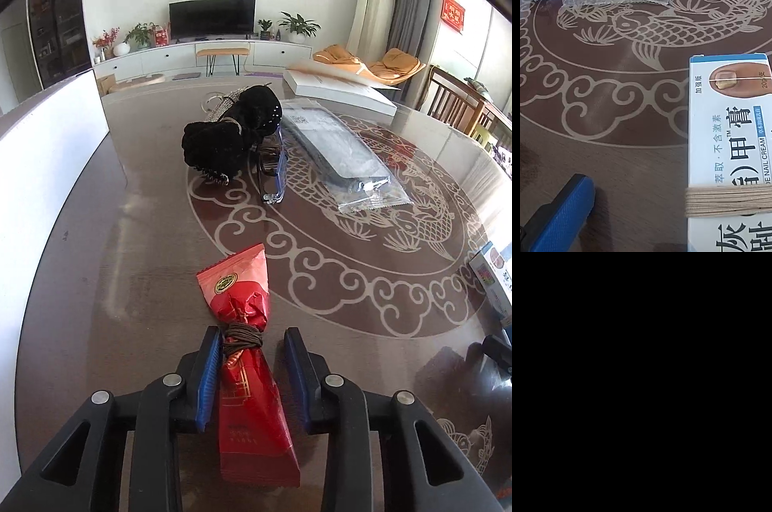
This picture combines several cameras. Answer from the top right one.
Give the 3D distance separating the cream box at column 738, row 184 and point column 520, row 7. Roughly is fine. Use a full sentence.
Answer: The distance from the cream box at column 738, row 184 to point column 520, row 7 is 0.29 meters.
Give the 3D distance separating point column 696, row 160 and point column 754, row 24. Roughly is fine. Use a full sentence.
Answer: The distance from point column 696, row 160 to point column 754, row 24 is 0.13 meters.
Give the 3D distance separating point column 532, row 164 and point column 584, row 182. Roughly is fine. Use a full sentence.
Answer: The distance from point column 532, row 164 to point column 584, row 182 is 0.05 meters.
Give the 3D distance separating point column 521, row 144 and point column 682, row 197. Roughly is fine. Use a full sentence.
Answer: The distance from point column 521, row 144 to point column 682, row 197 is 0.10 meters.
